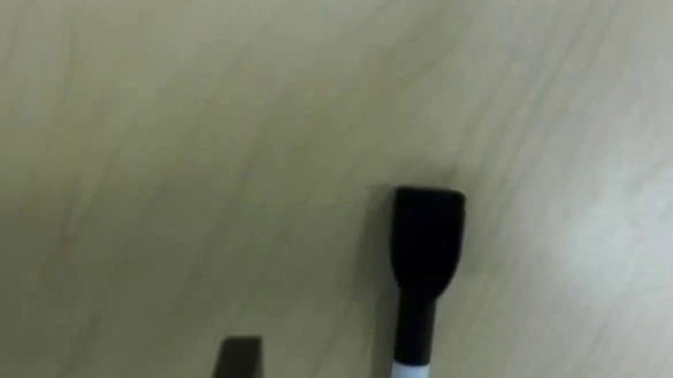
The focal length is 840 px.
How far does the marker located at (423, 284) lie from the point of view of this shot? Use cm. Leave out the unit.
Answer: 22.2
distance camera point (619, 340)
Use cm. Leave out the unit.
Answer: 23.6
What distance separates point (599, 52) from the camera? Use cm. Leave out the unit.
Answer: 22.7
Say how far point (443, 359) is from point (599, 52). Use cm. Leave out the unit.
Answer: 9.2
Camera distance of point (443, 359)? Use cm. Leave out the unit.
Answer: 23.3
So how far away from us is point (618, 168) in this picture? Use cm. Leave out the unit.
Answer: 23.1
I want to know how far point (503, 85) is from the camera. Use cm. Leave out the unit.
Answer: 22.6
